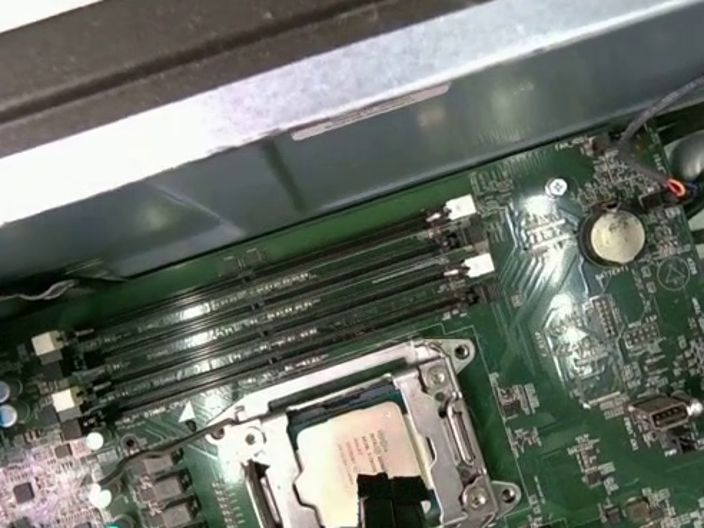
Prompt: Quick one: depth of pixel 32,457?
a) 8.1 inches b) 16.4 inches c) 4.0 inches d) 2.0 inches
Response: a) 8.1 inches

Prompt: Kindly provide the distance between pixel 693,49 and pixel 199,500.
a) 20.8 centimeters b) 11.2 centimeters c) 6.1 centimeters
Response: a) 20.8 centimeters

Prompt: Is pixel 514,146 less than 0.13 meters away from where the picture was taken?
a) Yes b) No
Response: b) No

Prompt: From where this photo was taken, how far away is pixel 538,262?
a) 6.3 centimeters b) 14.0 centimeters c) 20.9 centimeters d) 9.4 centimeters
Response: c) 20.9 centimeters

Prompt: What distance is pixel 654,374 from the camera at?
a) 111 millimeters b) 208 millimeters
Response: b) 208 millimeters

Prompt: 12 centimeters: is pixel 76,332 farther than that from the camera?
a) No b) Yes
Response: b) Yes

